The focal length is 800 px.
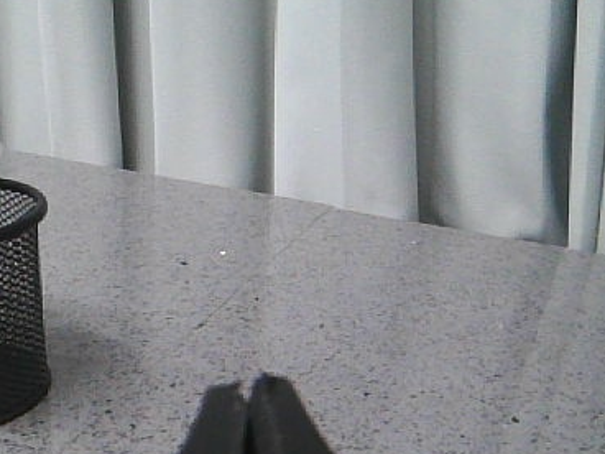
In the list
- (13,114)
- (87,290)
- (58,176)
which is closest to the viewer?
(87,290)

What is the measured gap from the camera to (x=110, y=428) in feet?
1.209

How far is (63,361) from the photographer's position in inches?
16.54

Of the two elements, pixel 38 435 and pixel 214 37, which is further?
pixel 214 37

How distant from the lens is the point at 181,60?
2.300 feet

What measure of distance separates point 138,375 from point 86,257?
0.536ft

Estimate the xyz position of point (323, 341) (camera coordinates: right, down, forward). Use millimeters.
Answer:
(12, 65, 461)

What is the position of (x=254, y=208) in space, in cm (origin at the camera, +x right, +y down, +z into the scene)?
(-4.0, -1.6, 66.5)

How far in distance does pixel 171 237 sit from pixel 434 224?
238 millimetres

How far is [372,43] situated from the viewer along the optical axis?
0.634 meters

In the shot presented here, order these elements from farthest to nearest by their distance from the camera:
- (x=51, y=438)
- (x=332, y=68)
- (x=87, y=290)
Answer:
(x=332, y=68)
(x=87, y=290)
(x=51, y=438)

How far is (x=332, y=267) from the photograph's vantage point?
1.844ft

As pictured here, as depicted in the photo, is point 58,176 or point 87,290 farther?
point 58,176

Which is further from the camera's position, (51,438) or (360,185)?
(360,185)

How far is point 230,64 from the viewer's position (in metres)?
0.699

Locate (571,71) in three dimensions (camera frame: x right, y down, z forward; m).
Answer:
(0.204, -0.119, 0.631)

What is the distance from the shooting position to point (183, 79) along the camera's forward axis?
706mm

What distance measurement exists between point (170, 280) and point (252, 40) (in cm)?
26.6

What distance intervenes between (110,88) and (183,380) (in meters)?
0.411

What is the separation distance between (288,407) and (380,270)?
0.462 metres

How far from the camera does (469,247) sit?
2.014 ft

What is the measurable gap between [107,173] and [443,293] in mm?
347

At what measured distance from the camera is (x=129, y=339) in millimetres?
448
